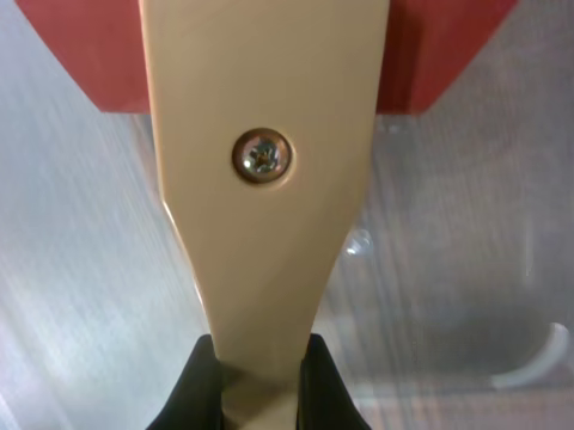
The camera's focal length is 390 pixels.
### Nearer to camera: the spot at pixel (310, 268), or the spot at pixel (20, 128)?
the spot at pixel (310, 268)

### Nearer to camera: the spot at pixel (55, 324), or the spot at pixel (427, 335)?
the spot at pixel (427, 335)

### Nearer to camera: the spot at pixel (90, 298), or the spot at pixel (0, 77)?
the spot at pixel (0, 77)

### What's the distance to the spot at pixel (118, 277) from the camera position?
approximately 19.3 centimeters

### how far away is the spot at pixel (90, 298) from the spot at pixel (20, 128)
approximately 9.2 centimeters

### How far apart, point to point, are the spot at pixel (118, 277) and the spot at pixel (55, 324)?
approximately 5.7 centimeters

